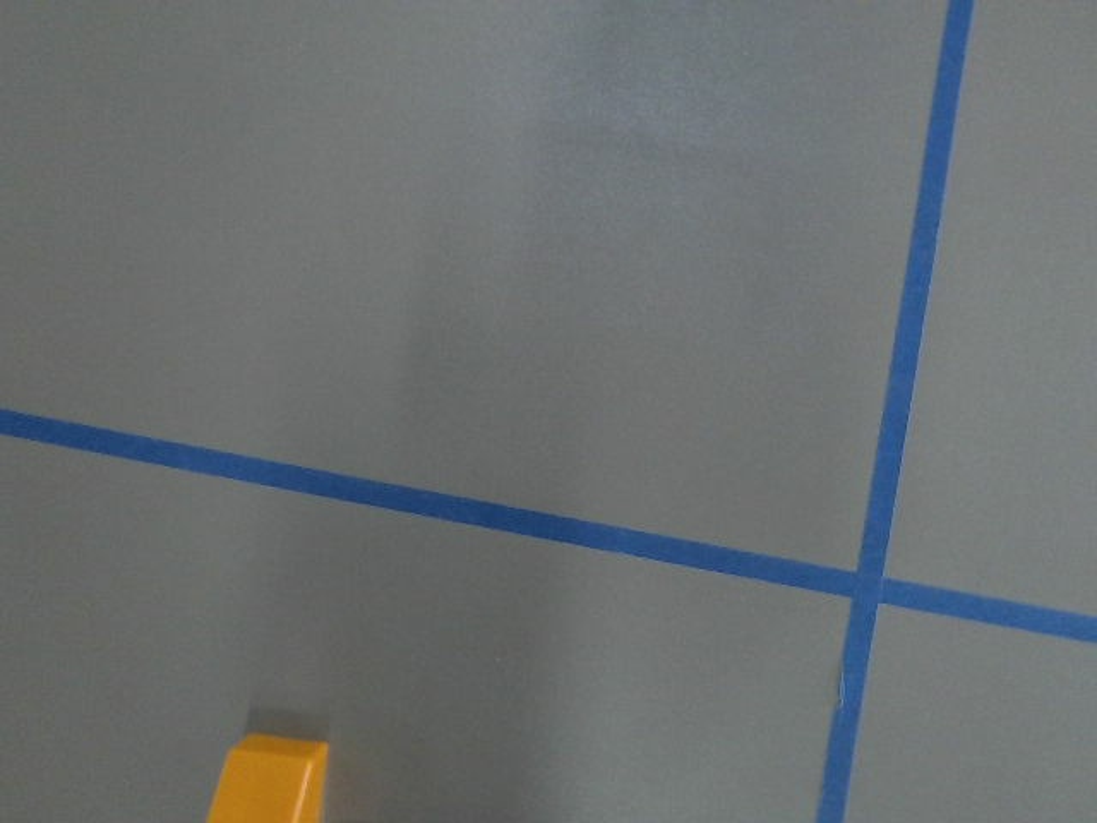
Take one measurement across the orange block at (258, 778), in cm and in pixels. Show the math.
True size ~ 3.6 cm
Endpoints: (220, 778), (323, 778)
Size in pixels = 323 - 220 = 103 px
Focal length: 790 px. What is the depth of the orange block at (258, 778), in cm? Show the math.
Depth = focal length * true size / size in pixels = 790 * 3.6 / 103 = 27.6 cm
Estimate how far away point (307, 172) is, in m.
0.320
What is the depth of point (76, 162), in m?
0.322
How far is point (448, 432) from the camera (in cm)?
31.1
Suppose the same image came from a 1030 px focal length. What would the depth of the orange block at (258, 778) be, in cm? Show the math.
Depth = focal length * true size / size in pixels = 1030 * 3.6 / 103 = 36.0 cm
